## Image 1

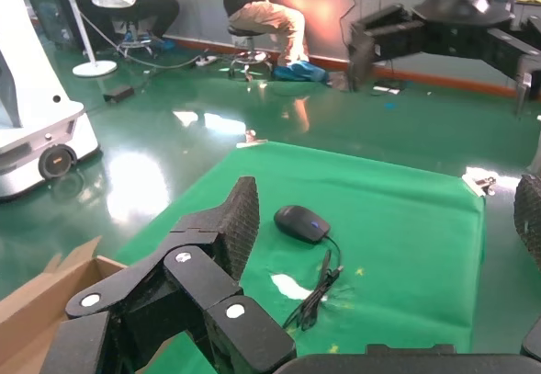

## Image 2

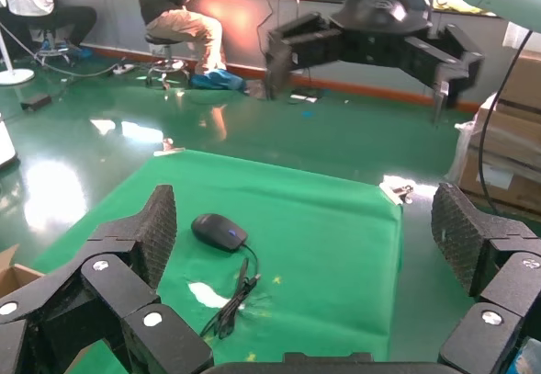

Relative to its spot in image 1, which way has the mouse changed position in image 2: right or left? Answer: Left.
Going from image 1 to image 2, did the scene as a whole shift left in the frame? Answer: Yes.
